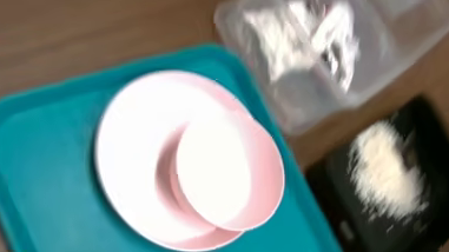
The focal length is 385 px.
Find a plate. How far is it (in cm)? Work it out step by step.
Position in the image: (128, 178)
Edges: (164, 246), (175, 71)
Span in pixels = √((175 - 164)² + (246 - 71)²) = 175 px
True span ≈ 17.9 cm
Distance = focal length · true span / span in pixels = 385 · 17.9 / 175 = 39.4 cm
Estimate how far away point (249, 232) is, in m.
0.41
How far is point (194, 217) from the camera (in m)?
0.37
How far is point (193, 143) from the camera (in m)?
0.37
